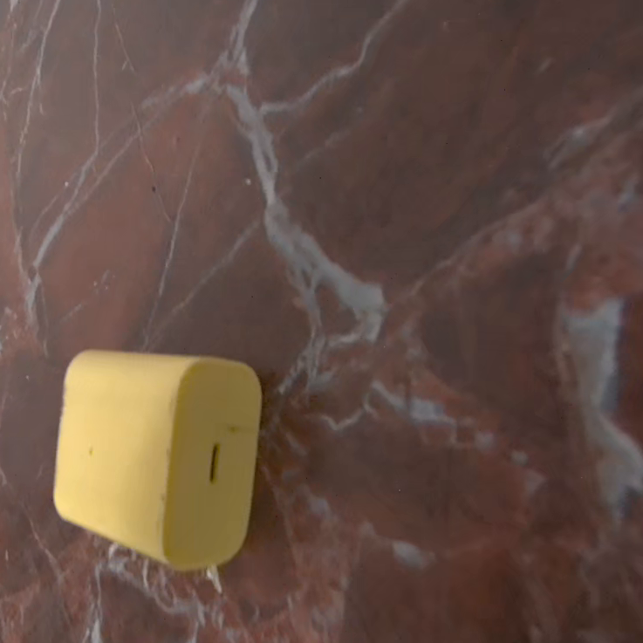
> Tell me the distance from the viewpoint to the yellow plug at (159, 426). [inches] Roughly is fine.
5 in or so.
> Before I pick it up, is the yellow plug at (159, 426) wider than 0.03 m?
Yes.
